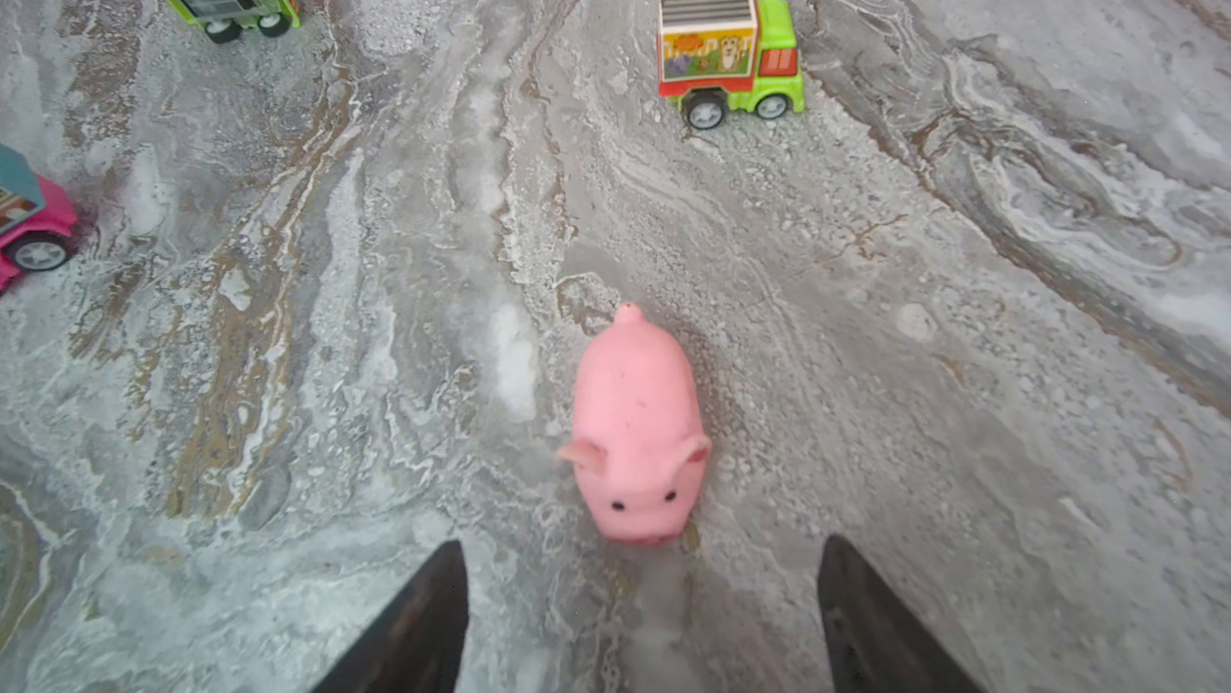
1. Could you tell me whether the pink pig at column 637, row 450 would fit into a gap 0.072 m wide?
Yes.
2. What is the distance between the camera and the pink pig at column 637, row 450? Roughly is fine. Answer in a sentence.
From where the picture was taken, the pink pig at column 637, row 450 is about 0.11 m away.
